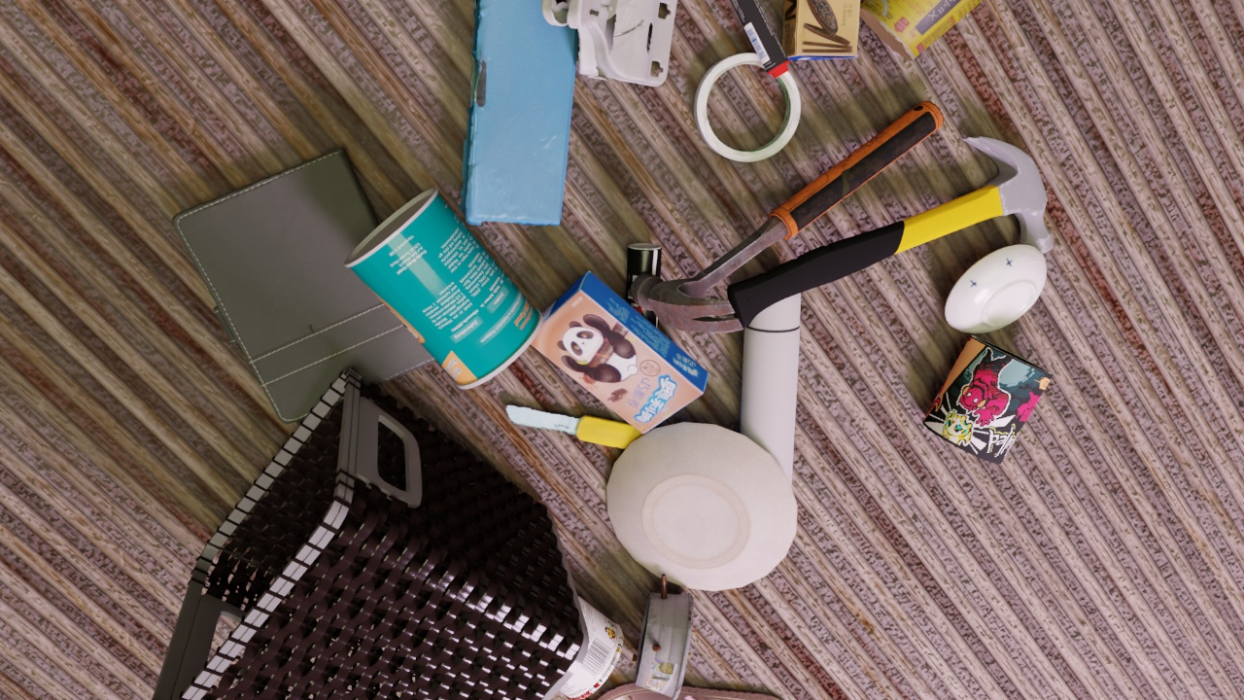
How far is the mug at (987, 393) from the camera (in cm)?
87.6
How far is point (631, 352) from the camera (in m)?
0.806
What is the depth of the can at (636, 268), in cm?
82.7
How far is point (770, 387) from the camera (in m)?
0.831
